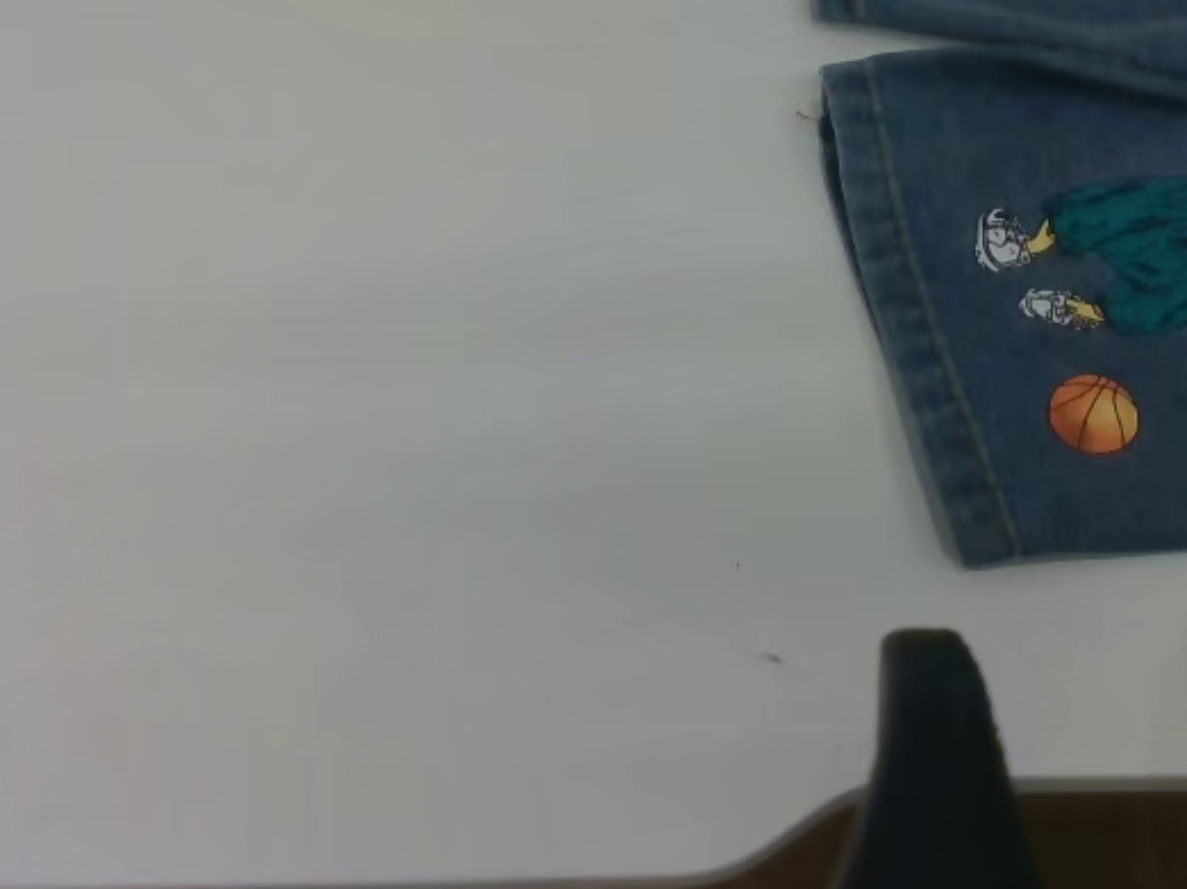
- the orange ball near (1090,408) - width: 0.026 m.
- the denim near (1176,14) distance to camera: 0.486 m.
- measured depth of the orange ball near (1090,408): 0.420 m.
